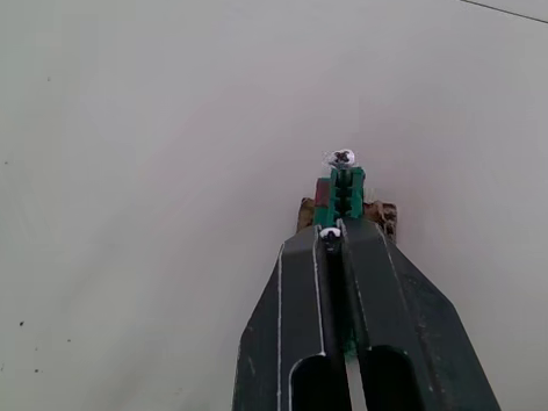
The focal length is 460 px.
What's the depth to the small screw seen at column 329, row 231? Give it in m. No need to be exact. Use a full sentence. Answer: The camera is separated from the small screw seen at column 329, row 231 by 0.09 m.
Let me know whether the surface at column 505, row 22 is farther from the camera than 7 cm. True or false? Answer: True
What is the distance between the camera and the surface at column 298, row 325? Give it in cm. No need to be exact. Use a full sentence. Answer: The range from the camera to the surface at column 298, row 325 is 7 cm.
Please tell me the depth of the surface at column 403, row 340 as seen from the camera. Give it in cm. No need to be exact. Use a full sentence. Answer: The z-distance from the camera to the surface at column 403, row 340 is 6 cm.
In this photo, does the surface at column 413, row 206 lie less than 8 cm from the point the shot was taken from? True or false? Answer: False
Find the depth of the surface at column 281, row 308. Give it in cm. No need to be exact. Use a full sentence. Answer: Seen from the camera, the surface at column 281, row 308 lies at a depth of 7 cm.
